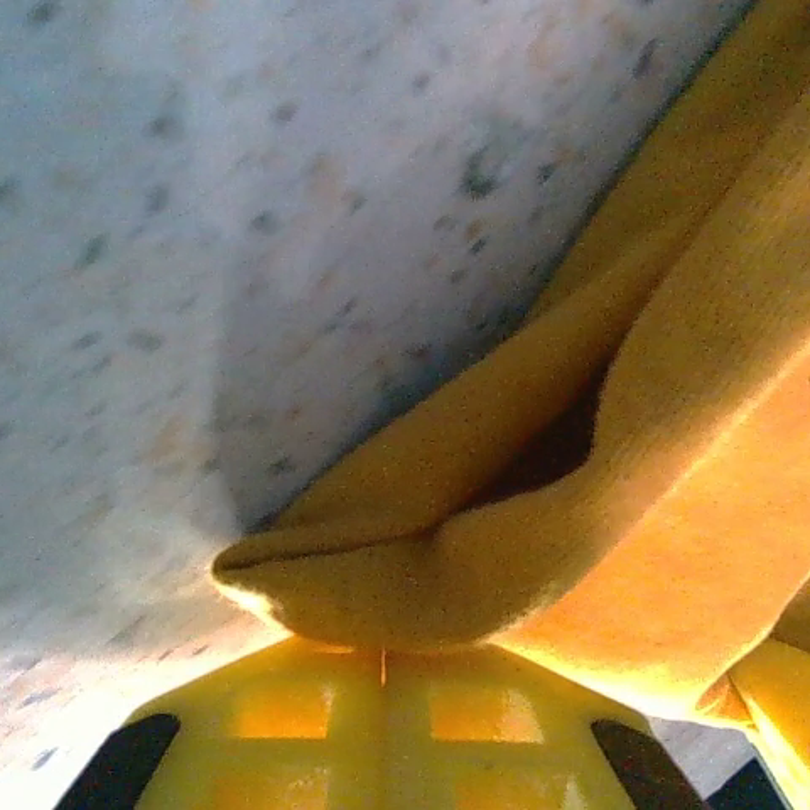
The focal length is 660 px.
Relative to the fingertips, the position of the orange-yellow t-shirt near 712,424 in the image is higher.
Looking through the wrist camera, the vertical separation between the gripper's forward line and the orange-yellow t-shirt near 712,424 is 4 centimetres up.
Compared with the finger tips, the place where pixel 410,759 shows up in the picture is lower.
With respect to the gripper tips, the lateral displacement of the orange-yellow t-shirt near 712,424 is 4 centimetres right.
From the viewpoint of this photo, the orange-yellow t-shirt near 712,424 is 7 centimetres away.
